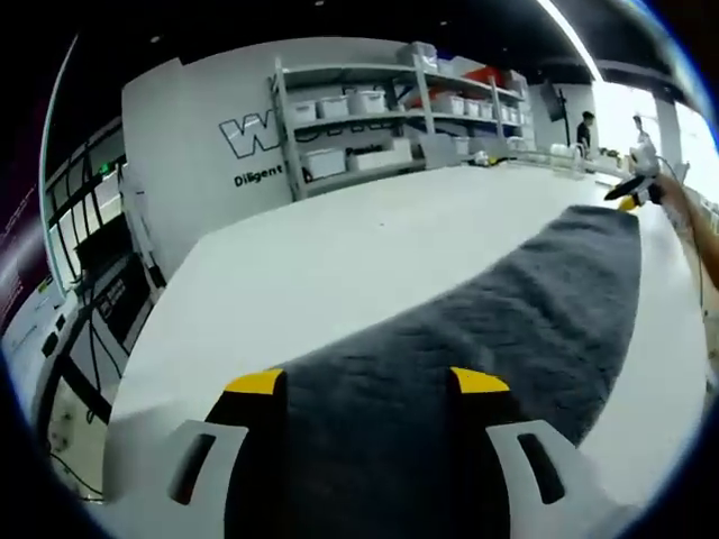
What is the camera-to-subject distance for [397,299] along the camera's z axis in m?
0.240

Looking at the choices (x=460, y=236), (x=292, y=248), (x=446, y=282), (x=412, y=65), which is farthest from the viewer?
(x=412, y=65)

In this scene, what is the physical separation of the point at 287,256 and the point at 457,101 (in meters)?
3.173

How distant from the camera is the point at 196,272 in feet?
1.437

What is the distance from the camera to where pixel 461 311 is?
0.197 m

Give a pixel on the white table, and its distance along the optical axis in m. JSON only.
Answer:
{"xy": [337, 258], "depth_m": 0.354}

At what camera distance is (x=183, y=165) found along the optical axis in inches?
68.13

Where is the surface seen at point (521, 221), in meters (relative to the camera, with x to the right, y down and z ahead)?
(0.290, -0.086, 0.366)

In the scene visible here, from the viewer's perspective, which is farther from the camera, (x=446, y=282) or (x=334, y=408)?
(x=446, y=282)

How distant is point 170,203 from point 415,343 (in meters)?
2.649

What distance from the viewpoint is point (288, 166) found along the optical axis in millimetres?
2306

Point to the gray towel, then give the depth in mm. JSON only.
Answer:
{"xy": [472, 326], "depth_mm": 178}

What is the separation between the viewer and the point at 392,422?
119 millimetres

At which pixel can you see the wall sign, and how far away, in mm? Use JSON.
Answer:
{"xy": [251, 137], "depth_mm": 2032}

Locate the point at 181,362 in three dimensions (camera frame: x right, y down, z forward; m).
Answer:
(-0.203, 0.104, 0.192)

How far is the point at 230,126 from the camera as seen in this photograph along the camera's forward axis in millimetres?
1873

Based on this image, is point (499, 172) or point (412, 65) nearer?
point (499, 172)

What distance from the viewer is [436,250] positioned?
0.320 meters

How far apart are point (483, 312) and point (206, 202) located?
2621 mm

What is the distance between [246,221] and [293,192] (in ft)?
5.871
